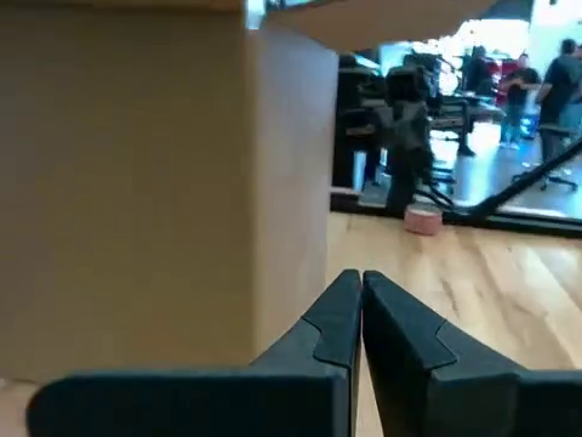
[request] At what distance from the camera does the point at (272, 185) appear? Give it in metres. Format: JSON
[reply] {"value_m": 0.230}
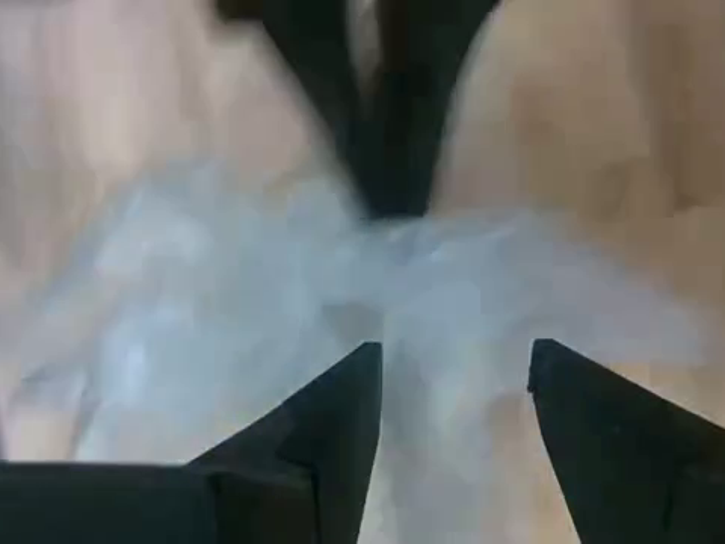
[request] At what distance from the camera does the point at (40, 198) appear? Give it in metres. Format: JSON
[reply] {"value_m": 0.276}
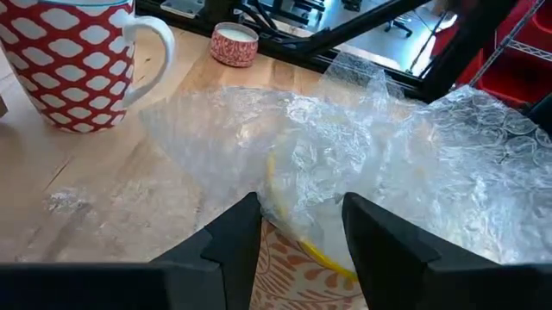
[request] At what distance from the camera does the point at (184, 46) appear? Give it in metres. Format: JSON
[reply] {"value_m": 0.325}
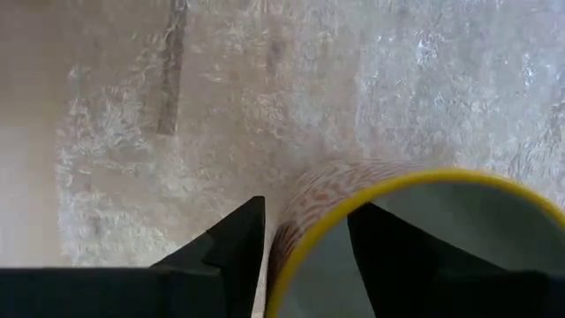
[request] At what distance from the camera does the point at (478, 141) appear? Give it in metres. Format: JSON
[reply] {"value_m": 0.161}
